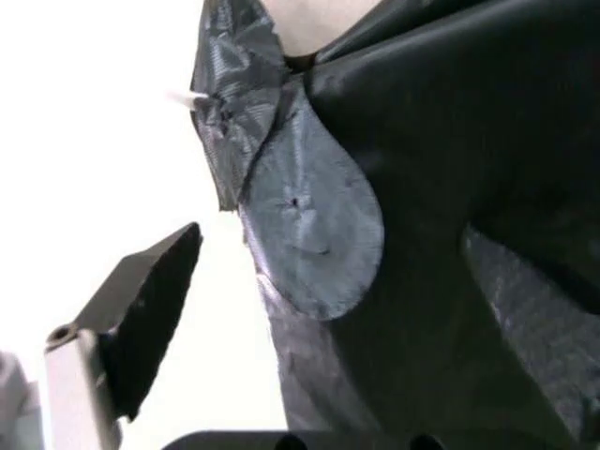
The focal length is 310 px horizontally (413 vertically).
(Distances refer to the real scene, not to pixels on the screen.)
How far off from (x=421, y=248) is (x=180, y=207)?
182 mm

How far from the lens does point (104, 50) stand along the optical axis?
0.211 m

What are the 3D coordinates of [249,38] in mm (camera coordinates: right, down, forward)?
(-22, -66, 140)

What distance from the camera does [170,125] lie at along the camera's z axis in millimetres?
214

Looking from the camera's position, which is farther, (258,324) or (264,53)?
(258,324)

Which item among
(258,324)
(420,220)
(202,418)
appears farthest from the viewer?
(202,418)

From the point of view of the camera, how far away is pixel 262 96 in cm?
13.4

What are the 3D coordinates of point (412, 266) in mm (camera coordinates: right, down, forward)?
(54, 13, 140)

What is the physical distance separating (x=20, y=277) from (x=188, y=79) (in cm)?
37.0

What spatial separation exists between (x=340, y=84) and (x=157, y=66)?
0.140 metres

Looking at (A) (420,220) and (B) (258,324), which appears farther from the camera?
(B) (258,324)

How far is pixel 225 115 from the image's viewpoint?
0.138 m

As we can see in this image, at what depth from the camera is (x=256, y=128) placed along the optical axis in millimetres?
134

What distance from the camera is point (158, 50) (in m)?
0.195

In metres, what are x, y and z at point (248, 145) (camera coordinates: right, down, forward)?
(-0.022, -0.028, 0.137)

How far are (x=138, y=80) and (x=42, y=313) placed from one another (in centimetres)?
34.5

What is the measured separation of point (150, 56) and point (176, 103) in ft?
0.090

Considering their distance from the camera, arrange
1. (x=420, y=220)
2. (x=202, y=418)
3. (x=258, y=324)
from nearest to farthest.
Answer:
(x=420, y=220) < (x=258, y=324) < (x=202, y=418)

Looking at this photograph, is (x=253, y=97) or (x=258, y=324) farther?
(x=258, y=324)

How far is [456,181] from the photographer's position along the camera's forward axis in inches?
4.66

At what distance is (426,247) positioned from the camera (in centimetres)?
13.5

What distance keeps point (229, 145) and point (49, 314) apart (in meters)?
0.413

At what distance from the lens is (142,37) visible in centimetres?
19.6
